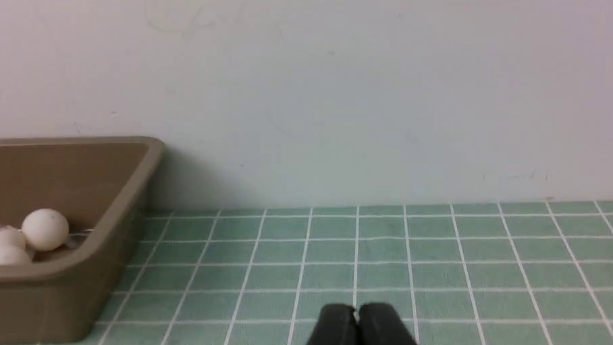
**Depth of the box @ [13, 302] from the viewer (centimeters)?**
44.1 cm

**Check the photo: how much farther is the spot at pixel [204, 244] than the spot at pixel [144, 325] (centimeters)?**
10.3 cm

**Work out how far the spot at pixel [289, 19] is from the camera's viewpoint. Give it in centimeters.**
55.4 cm

